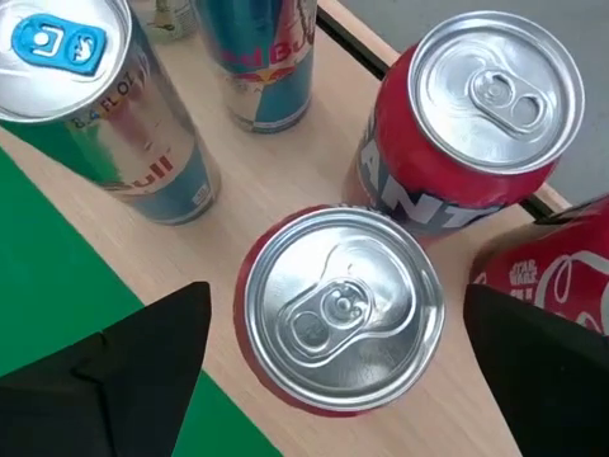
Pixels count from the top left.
Question: Please report the left/right offset of the blue-silver can near (94, 108) from the gripper.
a: left: 6.7 centimetres
b: right: 6.7 centimetres
Answer: a: left: 6.7 centimetres

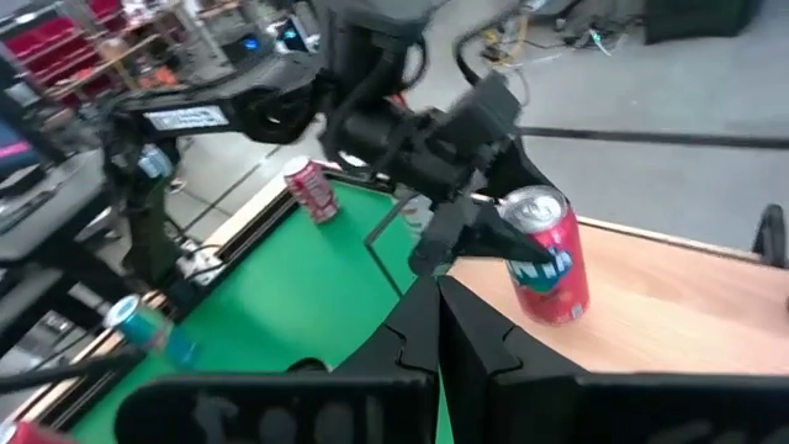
Question: Please report the left/right offset of the can near (557, 289) from the gripper.
a: left: 12.7 centimetres
b: right: 12.7 centimetres
Answer: b: right: 12.7 centimetres

